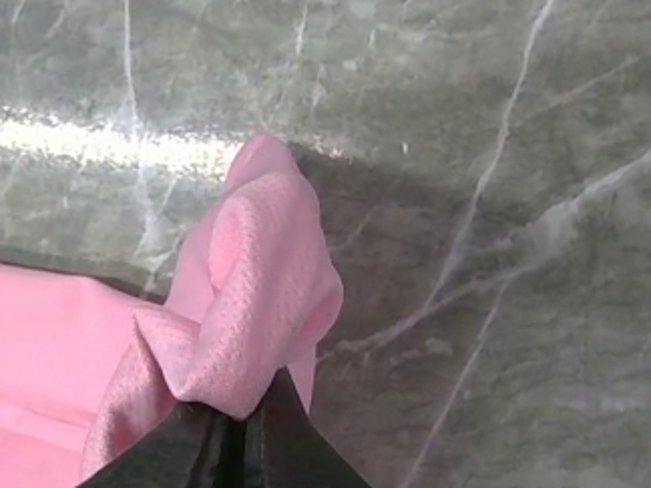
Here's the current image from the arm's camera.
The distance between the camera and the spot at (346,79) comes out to 0.272 metres.
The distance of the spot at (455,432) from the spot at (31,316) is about 0.158 metres.
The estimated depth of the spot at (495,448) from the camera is 0.268 metres.
